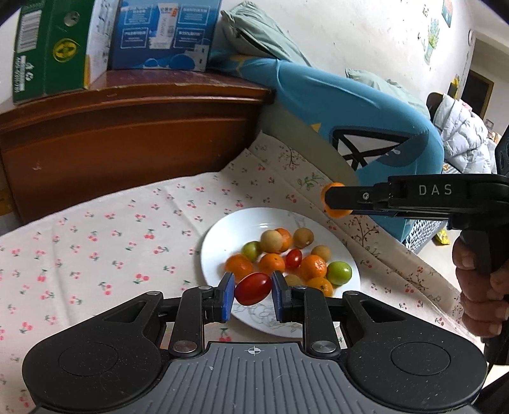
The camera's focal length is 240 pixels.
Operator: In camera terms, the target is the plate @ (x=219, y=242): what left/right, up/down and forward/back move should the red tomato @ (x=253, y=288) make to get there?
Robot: left 4.2 cm, then up 1.4 cm, then forward 14.8 cm
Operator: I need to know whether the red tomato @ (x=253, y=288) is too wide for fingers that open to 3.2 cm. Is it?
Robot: no
